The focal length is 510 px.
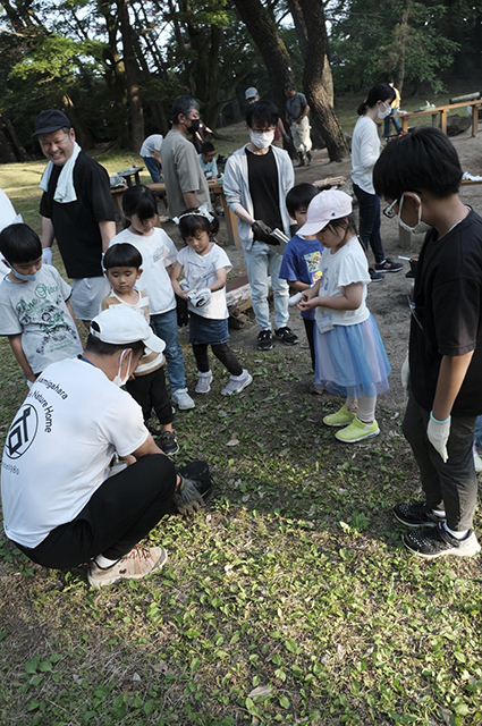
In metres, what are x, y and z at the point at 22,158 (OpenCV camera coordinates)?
(-10.09, -9.43, 23.66)

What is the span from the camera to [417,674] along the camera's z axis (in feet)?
6.45

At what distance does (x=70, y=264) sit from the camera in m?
3.58

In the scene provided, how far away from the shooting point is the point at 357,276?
109 inches

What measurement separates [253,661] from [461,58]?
108 feet

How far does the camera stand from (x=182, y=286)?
12.6 feet

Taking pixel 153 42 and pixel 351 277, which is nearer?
pixel 351 277

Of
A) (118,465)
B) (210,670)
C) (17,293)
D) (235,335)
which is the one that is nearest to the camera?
(210,670)

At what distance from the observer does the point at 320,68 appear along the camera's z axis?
34.8 feet

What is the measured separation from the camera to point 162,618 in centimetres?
235

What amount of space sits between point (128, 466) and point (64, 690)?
0.93 metres

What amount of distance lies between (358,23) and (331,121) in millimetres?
17230

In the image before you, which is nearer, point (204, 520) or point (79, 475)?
point (79, 475)

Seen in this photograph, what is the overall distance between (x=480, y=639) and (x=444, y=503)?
548 millimetres

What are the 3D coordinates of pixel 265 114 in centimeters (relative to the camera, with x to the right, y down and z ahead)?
(19, -189, 389)

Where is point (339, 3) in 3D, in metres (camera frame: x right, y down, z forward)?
(5.01, -18.23, 26.08)

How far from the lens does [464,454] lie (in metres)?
2.09

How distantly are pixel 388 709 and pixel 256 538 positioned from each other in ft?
3.33

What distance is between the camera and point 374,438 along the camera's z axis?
3.27 m

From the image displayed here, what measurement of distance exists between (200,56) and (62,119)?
21.0 meters

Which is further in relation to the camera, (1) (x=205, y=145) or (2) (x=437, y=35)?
(2) (x=437, y=35)

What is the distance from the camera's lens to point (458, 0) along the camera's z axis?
25125 mm

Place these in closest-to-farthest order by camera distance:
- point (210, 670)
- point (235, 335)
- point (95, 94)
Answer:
point (210, 670) < point (235, 335) < point (95, 94)
